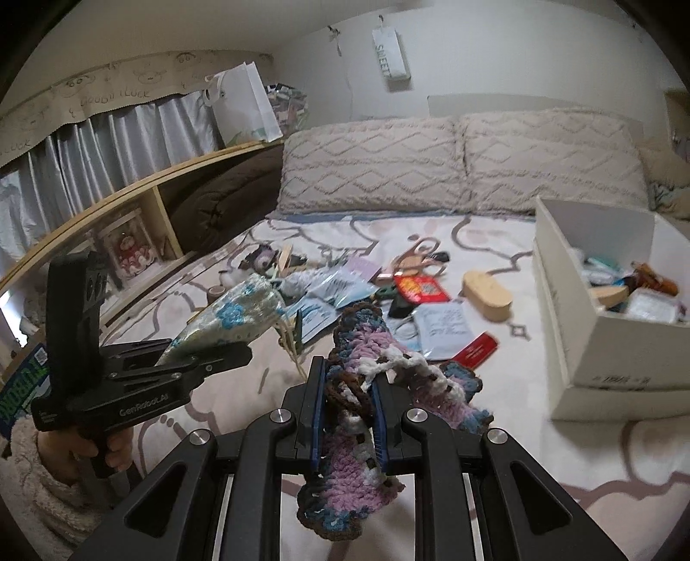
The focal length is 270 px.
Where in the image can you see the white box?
[604, 345]

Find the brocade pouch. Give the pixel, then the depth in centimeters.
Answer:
[233,315], 17.6 centimeters

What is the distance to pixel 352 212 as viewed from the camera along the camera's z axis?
2.714 feet

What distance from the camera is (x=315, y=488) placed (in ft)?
0.26

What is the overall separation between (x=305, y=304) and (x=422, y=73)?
1257mm

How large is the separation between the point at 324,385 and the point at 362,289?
0.28 m

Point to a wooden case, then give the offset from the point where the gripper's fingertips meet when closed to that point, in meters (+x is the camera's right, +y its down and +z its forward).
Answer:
(487, 297), offset (0.171, -0.036, 0.169)

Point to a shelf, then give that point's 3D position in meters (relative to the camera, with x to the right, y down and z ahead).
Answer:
(129, 206), at (-0.678, -0.281, 0.584)

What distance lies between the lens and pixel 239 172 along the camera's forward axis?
0.79 m

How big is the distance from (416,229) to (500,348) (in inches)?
13.84

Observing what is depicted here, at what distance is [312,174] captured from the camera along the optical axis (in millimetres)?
855

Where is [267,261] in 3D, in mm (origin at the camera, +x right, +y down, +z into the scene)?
(-175, -79, 560)

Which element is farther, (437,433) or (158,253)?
(158,253)

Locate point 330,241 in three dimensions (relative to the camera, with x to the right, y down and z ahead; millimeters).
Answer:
(-42, -133, 624)

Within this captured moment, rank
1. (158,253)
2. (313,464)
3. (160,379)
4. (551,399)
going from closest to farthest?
(313,464), (160,379), (551,399), (158,253)

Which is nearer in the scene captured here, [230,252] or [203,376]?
[203,376]

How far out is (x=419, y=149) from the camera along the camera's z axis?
0.73 metres

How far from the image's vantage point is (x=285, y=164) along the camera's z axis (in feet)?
2.98

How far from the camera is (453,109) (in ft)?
3.10

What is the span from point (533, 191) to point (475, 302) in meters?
0.54

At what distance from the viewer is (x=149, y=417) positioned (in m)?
0.11
